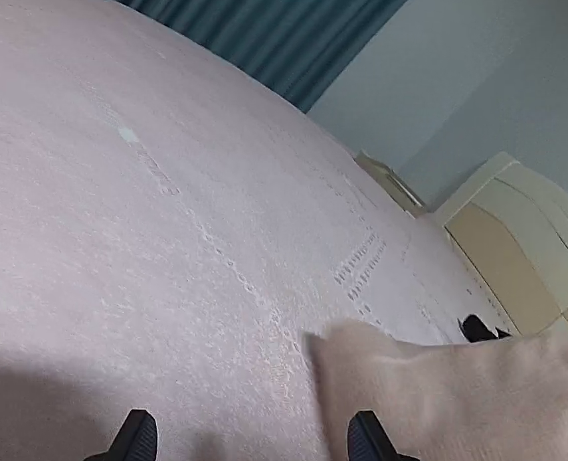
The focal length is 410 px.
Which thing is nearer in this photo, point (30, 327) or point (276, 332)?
point (30, 327)

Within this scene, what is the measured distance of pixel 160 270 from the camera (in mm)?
286

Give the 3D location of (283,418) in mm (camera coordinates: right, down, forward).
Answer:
(1, 123, 249)

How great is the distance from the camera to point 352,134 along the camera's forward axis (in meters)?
2.417

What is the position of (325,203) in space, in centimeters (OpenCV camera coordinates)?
(7.8, -5.1, 76.3)

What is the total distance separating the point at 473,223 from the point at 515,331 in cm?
60.2

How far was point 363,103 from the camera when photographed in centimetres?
231.3

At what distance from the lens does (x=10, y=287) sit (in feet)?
0.605

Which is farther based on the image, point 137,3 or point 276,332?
point 137,3

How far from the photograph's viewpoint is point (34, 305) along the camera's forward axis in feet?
0.615

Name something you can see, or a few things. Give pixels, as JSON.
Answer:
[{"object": "knit", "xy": [477, 424]}]

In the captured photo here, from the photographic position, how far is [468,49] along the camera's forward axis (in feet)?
7.260

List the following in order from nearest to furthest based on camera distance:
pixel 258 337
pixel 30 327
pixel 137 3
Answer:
pixel 30 327 → pixel 258 337 → pixel 137 3

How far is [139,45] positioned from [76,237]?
746mm

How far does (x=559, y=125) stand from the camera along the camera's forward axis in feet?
5.946

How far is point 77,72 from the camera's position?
1.607ft

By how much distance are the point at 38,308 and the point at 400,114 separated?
8.191 feet

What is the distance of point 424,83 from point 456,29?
0.423 meters
